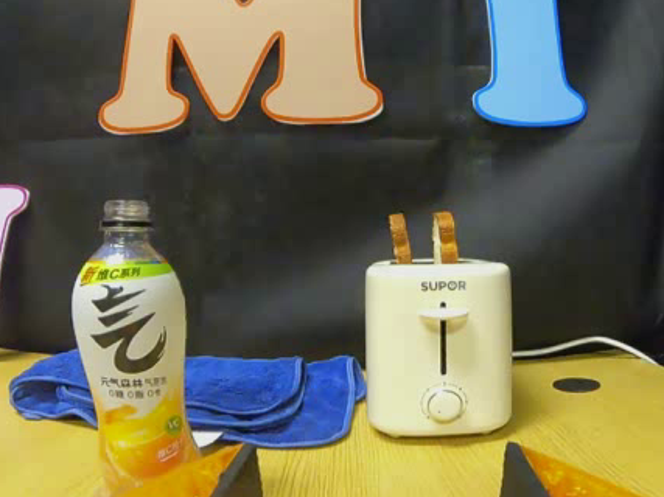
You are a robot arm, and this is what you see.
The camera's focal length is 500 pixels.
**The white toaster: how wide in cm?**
12.6 centimeters.

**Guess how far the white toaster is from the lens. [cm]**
40.5 centimeters.

